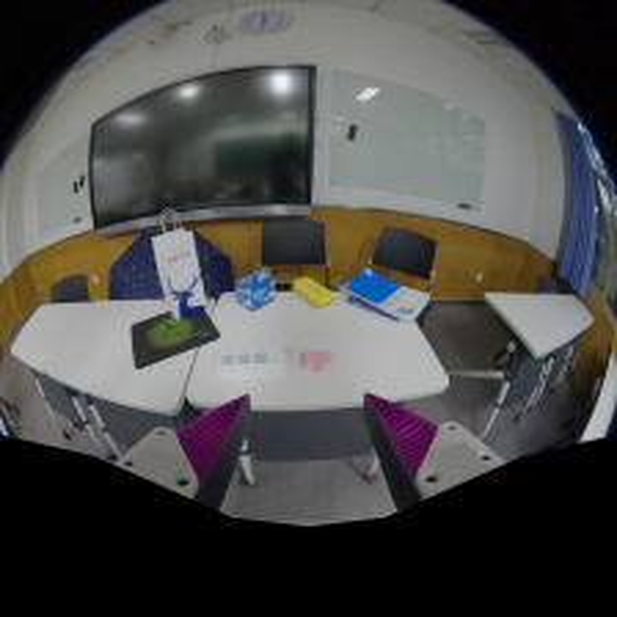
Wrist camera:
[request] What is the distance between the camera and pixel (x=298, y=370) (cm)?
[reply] Approx. 61.3 centimetres.
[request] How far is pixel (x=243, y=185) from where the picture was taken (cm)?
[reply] Approx. 143.6 centimetres.
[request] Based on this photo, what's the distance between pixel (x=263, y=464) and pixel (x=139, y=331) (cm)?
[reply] Approx. 87.9 centimetres.
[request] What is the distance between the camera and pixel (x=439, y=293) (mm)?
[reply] Approx. 2303 millimetres.
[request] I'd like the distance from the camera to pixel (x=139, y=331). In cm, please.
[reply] Approx. 66.9 centimetres.
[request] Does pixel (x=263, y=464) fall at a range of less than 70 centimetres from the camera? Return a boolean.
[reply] False
